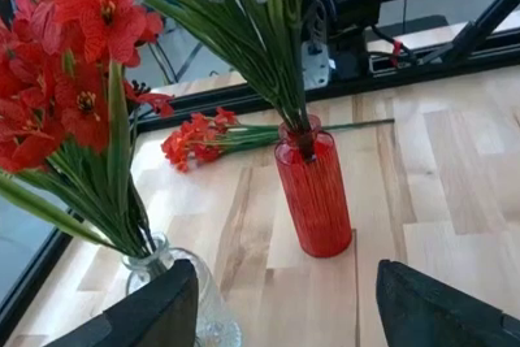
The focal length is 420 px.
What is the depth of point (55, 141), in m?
0.180
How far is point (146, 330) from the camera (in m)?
0.069
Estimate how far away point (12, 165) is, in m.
0.167
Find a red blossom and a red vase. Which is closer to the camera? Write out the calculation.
Red blossom: pixel (95, 4), depth ≈ 14.0 cm
Red vase: pixel (306, 150), depth ≈ 34.0 cm
Depths: 14.0 < 34.0
Closer: red blossom
